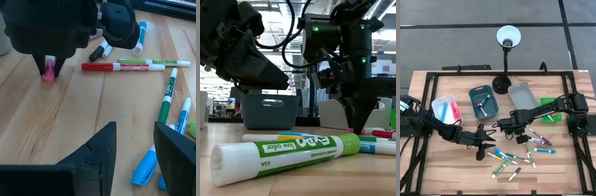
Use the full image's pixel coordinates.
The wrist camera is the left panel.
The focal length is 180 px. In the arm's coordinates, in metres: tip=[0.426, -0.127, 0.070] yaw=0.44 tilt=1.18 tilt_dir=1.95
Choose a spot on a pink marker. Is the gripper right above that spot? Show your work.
Pink marker: pixel (48, 74)
Going straight down, the gripper lands at: (119, 182)
Error right in the image ≈ -0.098 m
Error up in the image ≈ 0.123 m
Image right, in the arm's axes = (cos(yaw), sin(yaw)) = (cos(0.44), sin(0.44)) = (0.905, 0.426)
Image up, in the arm's axes = (-sin(yaw), cos(yaw)) = (-0.426, 0.905)
Move = error right · image right + error up · image up = -0.098 · (0.905, 0.426) + 0.123 · (-0.426, 0.905) = (-0.141, 0.070) m
Goal = tip + move = (0.426, -0.127) + (-0.141, 0.070) = (0.285, -0.057) m
Length of the move = √((-0.141)² + 0.070²) = 0.157 m
Lined up (within 0.02 m)? 0.157 ≥ 0.02, so no
